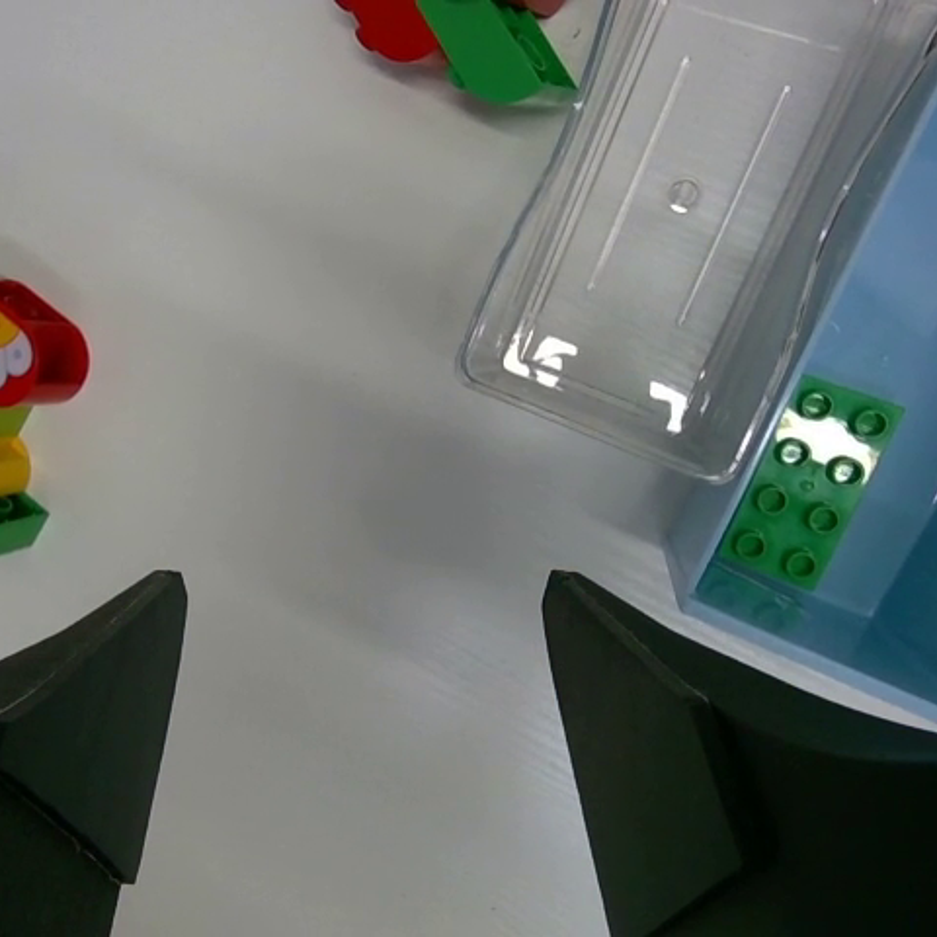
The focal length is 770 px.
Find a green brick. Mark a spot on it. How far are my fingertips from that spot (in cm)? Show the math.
Where the fingertips would meet: pixel (362, 590), depth ~ 14.9 cm
Green brick: pixel (820, 459), depth ~ 23.6 cm
Forward = object depth - fingertip depth = 23.6 - 14.9 = 8.7 cm
Right of the fingertips ~ 14.0 cm
Down from the fingertips ~ -2.7 cm
Distance = sqrt(forward**2 + right**2 + down**2) = sqrt(8.7**2 + 14.0**2 + (-2.7)**2) = 16.7 cm
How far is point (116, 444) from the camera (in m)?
0.32
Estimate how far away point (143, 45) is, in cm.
29.6
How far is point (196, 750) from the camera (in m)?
0.33
